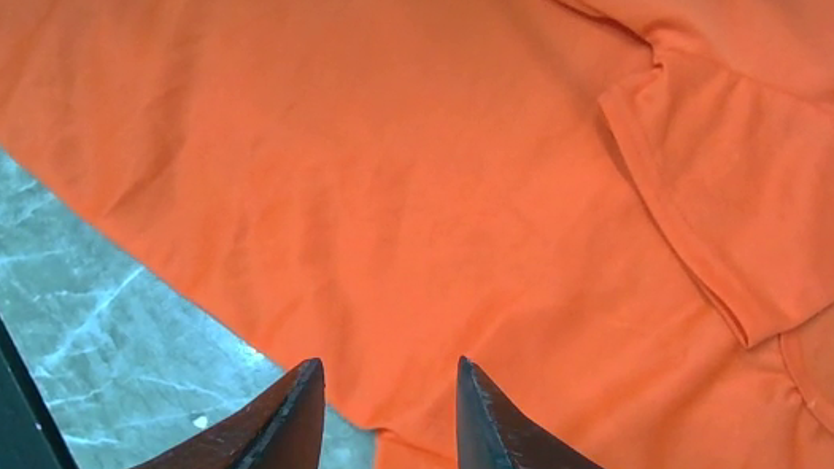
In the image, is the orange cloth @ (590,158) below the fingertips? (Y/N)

N

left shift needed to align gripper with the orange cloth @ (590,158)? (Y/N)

N

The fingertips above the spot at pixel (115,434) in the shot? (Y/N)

Y

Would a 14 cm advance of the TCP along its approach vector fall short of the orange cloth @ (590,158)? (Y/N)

Y

